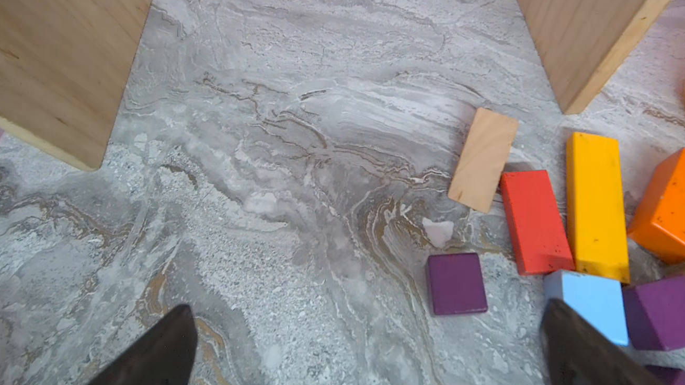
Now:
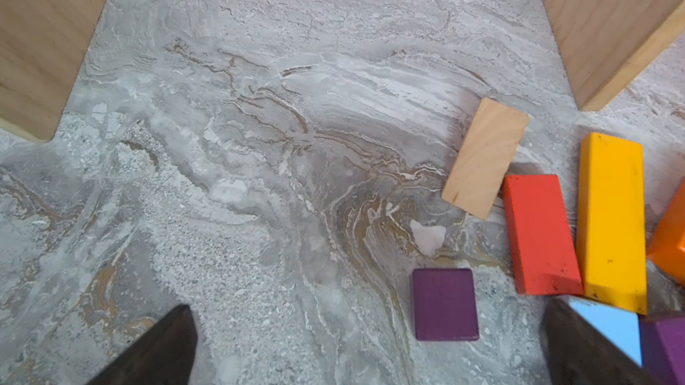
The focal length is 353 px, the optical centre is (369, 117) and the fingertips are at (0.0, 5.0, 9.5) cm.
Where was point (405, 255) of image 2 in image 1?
[419, 248]
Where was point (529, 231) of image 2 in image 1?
[525, 220]
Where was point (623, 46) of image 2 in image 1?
[592, 57]
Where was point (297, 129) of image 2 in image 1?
[317, 145]
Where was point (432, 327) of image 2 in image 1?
[447, 303]
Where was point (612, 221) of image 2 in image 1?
[596, 206]
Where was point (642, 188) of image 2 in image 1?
[620, 177]
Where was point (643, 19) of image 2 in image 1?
[605, 34]
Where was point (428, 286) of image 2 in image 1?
[441, 268]
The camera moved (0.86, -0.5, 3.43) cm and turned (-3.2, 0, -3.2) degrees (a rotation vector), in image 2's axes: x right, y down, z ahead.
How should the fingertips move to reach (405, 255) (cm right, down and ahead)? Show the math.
In image 1: (419, 248)
Lens distortion: small
Corrected for the turn = (419, 248) rotated by (3.2, 0, 3.2) degrees = (411, 229)
Disparity in y = 229 - 255 = -26 px
Pixels from centre = 229 - 117 = 112 px
Depth = (focal length * move down - pixels from centre * move ahead) / disparity = (353 * (-0.5) - 112 * 3.43) / (-26) = (-176.5 - 384.16) / (-26) = -560.66 / (-26) = 21.6 cm
Right of the camera: about 2.2 cm
Down from the camera: about 7.8 cm
From the fingertips = (right, down, depth) - fingertips = (2.2, 7.8, 21.6) - (0.0, 5.0, 9.5) = (2.2, 2.8, 12.1) cm
Would the fingertips close on that exact spot? no
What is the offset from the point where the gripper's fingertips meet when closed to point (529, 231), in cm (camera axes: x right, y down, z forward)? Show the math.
In image 1: (525, 220)
Lens distortion: small
Corrected for the turn = (525, 220) rotated by (3.2, 0, 3.2) degrees = (517, 207)
Disparity in y = 207 - 231 = -24 px
Pixels from centre = 207 - 117 = 90 px
Depth = (focal length * move down - pixels from centre * move ahead) / disparity = (353 * (-0.5) - 90 * 3.43) / (-24) = (-176.5 - 308.7) / (-24) = -485.2 / (-24) = 20.2 cm
Right of the camera: about 9.2 cm
Down from the camera: about 6.1 cm
From the fingertips = (right, down, depth) - fingertips = (9.2, 6.1, 20.2) - (0.0, 5.0, 9.5) = (9.2, 1.1, 10.7) cm
Would the fingertips close on that exact spot? no
